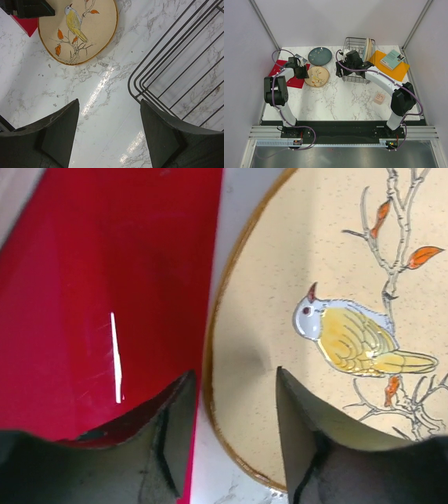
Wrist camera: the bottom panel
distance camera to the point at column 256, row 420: 17 cm
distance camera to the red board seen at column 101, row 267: 14 cm
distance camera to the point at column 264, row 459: 17 cm
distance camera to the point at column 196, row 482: 18 cm
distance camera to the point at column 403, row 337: 17 cm
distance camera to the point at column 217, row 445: 18 cm
